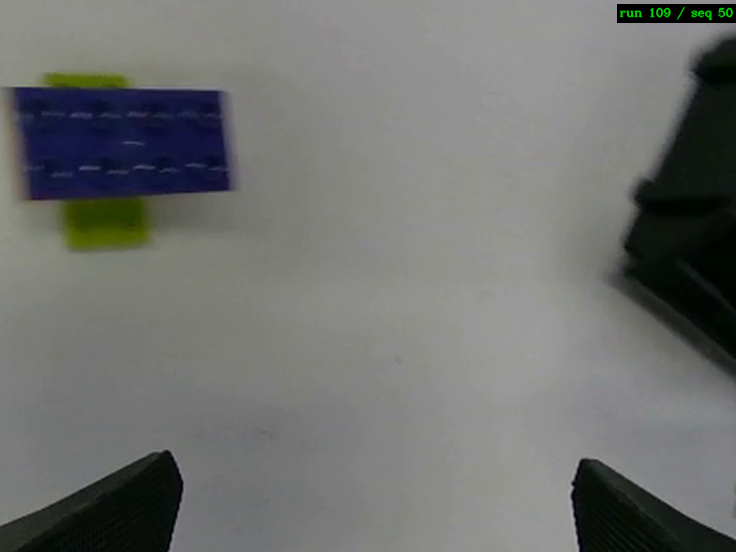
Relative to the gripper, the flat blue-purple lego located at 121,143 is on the left.
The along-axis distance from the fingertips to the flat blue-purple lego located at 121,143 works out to 4.3 inches.
